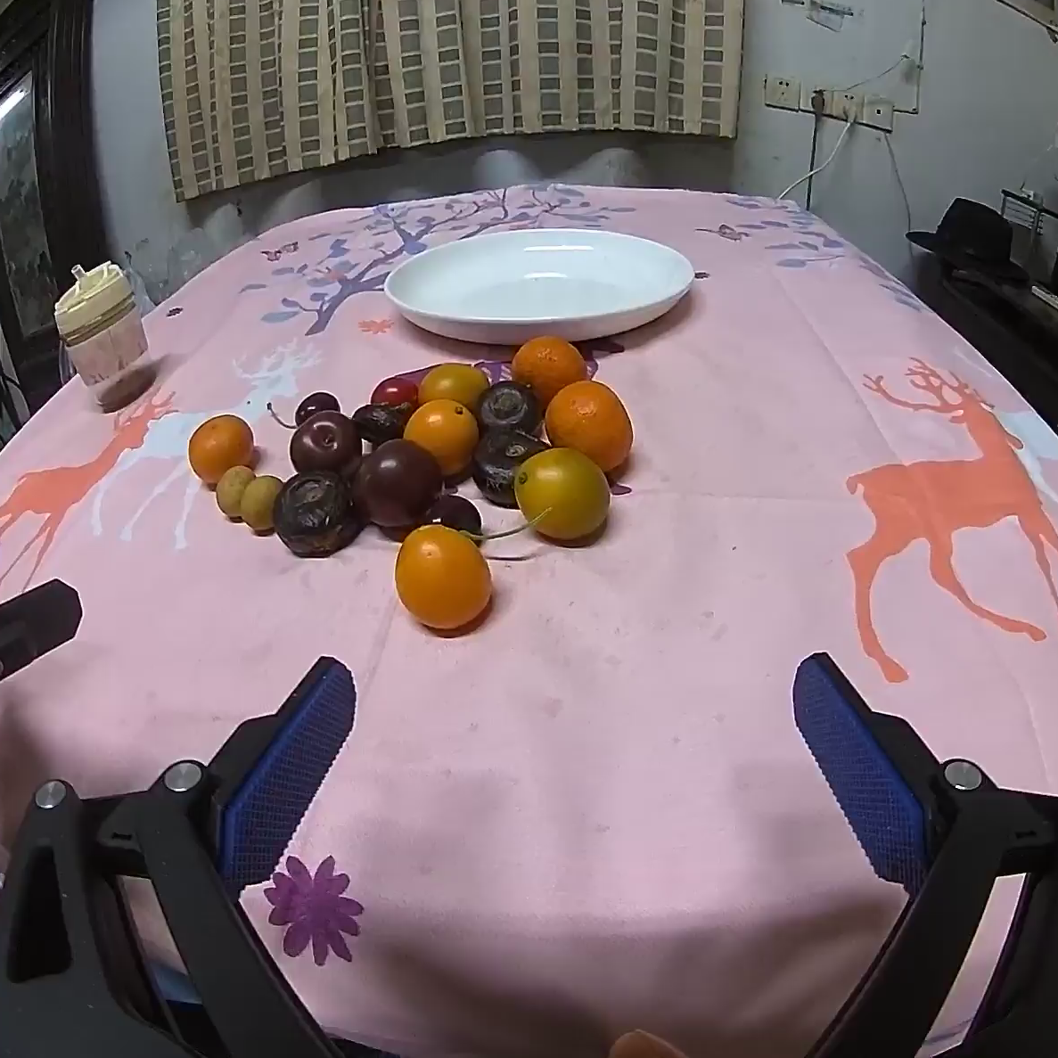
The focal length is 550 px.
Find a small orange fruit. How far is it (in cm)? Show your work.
Location: (589, 420)
Edges: (552, 401), (632, 442)
Apparent size = sqrt((632 - 552)**2 + (442 - 401)**2) = 90 px
Real size ~ 4.3 cm
Distance from the camera = focal length * real size / apparent size = 550 * 4.3 / 90 = 26.3 cm
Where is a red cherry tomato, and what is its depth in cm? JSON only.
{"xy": [391, 391], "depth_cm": 29.8}
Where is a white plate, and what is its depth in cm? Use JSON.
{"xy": [515, 287], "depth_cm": 46.6}
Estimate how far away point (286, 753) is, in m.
0.08
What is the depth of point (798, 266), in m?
0.50
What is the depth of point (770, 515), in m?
0.24
